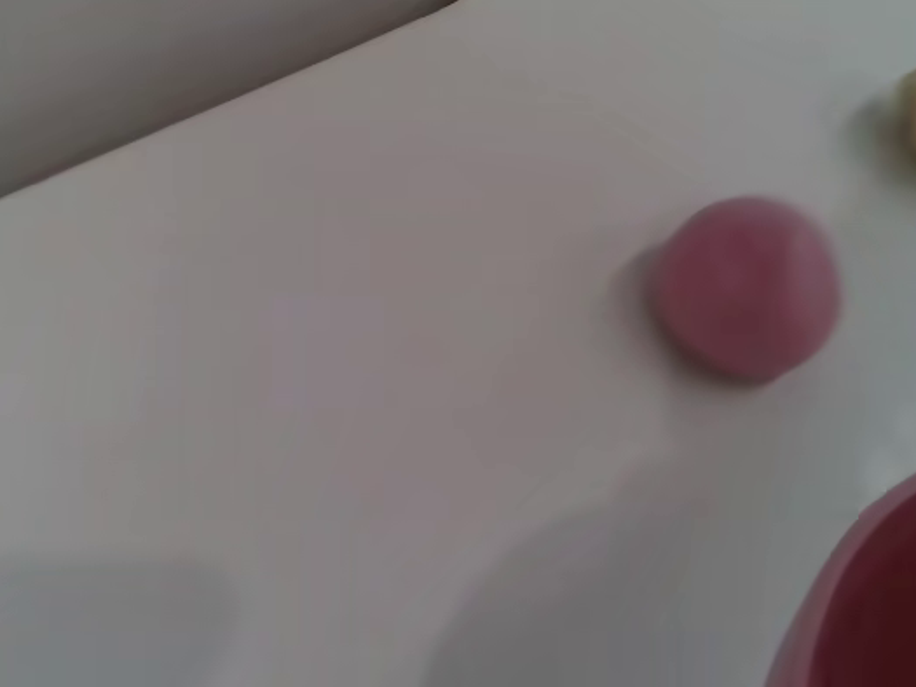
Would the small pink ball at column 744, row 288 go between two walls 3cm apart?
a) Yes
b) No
b
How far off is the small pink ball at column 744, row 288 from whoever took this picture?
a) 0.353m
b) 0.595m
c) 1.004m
a
